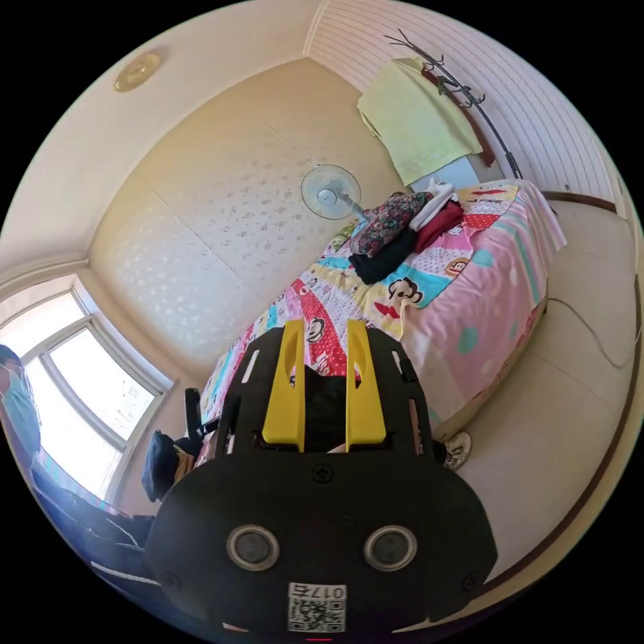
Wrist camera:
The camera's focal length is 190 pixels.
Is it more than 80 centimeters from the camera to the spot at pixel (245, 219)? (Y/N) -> Y
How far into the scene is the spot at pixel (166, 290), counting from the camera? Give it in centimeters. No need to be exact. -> Estimated at 157 centimeters.
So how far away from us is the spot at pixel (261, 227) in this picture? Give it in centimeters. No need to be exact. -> Roughly 160 centimeters from the viewpoint.
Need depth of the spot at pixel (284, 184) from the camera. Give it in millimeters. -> Roughly 1487 millimeters from the viewpoint.
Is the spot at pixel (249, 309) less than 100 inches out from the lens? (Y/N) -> Y
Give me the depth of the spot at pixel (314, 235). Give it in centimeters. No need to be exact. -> Around 173 centimeters.
